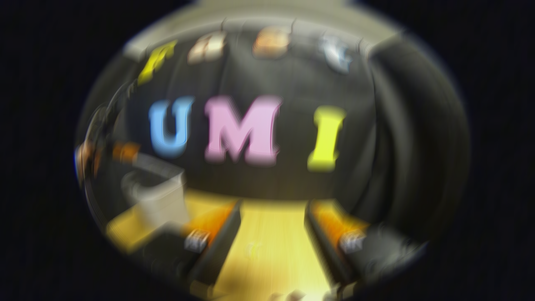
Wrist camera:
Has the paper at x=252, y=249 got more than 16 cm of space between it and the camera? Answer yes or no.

Yes

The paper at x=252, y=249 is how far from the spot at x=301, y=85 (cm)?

76.3 cm

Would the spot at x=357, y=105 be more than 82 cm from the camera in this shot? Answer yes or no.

No

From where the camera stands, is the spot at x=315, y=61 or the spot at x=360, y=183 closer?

The spot at x=315, y=61

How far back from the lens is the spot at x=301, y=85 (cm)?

52.9 cm

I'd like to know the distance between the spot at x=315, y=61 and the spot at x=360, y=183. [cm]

81.8 cm

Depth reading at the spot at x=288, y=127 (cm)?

58.1 cm

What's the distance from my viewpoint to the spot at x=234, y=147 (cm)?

60.3 cm

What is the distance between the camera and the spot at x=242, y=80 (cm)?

52.4 cm

